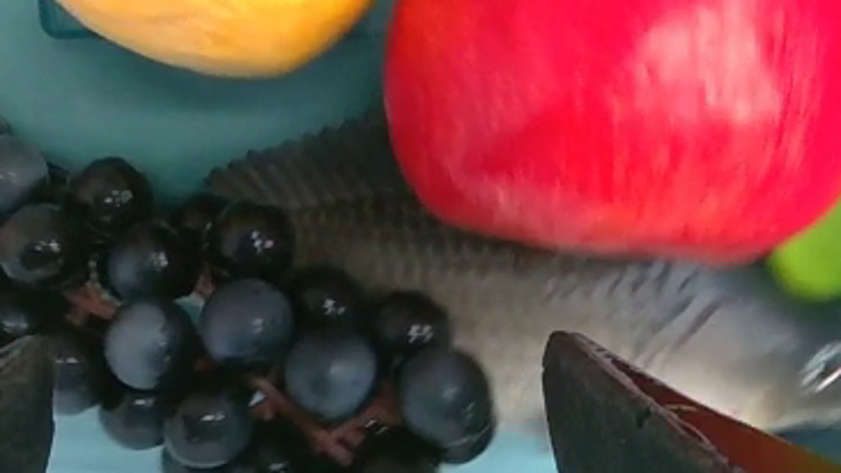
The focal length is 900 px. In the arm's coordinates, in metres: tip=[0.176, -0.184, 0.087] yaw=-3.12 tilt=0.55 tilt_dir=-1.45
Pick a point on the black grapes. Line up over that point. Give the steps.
Black grapes: at (198, 324)
Spot straight below the gripper: (309, 262)
Offset right in the picture ≈ -0.021 m
Offset up in the picture ≈ -0.010 m
Picture right, in the arm's axes = (cos(yaw), sin(yaw)) = (cos(-3.12), sin(-3.12)) = (-1.000, -0.022)
Picture up, in the arm's axes = (-sin(yaw), cos(yaw)) = (0.022, -1.000)
Move = offset right × picture right + offset up × picture up = -0.021 × (-1.000, -0.022) + (-0.010) × (0.022, -1.000) = (0.021, 0.010) m
Goal = tip + move = (0.176, -0.184) + (0.021, 0.010) = (0.197, -0.174) m
Distance to move = √(0.021² + 0.010²) = 0.023 m
Lined up to begin with (within 0.02 m)? 0.023 ≥ 0.02, so no
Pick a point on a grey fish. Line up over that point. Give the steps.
Grey fish: at (623, 299)
Spot straight below the gripper: (309, 262)
Offset right in the picture ≈ 0.065 m
Offset up in the picture ≈ -0.008 m
Picture right, in the arm's axes = (cos(yaw), sin(yaw)) = (cos(-3.12), sin(-3.12)) = (-1.000, -0.022)
Picture up, in the arm's axes = (-sin(yaw), cos(yaw)) = (0.022, -1.000)
Move = offset right × picture right + offset up × picture up = 0.065 × (-1.000, -0.022) + (-0.008) × (0.022, -1.000) = (-0.065, 0.007) m
Goal = tip + move = (0.176, -0.184) + (-0.065, 0.007) = (0.111, -0.177) m
Distance to move = √((-0.065)² + 0.007²) = 0.065 m
Lined up to begin with (within 0.02 m)? 0.065 ≥ 0.02, so no
